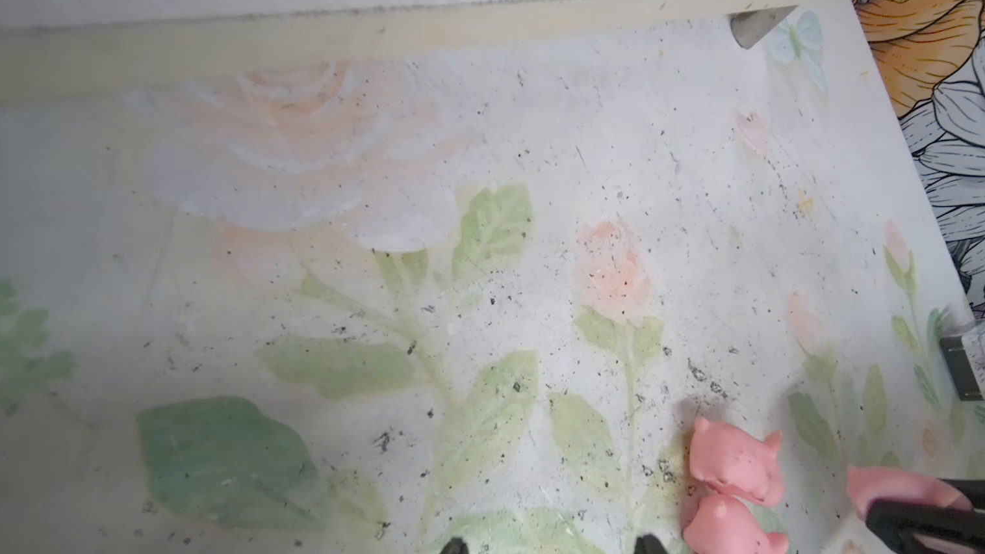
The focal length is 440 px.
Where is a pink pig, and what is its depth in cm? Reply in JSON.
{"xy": [732, 459], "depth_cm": 19.1}
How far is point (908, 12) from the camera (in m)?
0.508
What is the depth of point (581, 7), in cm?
15.0
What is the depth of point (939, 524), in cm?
18.2
